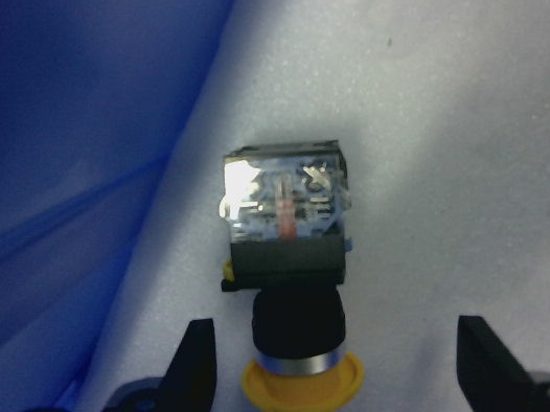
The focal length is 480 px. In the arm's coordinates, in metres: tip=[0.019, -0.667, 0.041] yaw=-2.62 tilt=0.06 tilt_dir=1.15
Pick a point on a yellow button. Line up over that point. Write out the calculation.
Yellow button: at (305, 389)
Going straight down, the gripper lands at: (333, 336)
Error right in the image ≈ -0.009 m
Error up in the image ≈ -0.008 m
Image right, in the arm's axes = (cos(yaw), sin(yaw)) = (cos(-2.62), sin(-2.62)) = (-0.867, -0.498)
Image up, in the arm's axes = (-sin(yaw), cos(yaw)) = (0.498, -0.867)
Move = error right * image right + error up * image up = -0.009 * (-0.867, -0.498) + (-0.008) * (0.498, -0.867) = (0.004, 0.011) m
New position = tip + move = (0.019, -0.667) + (0.004, 0.011) = (0.023, -0.656) m
Length of the move = sqrt(0.004^2 + 0.011^2) = 0.012 m
Lined up before the move (within 0.02 m)? 0.012 < 0.02, so yes
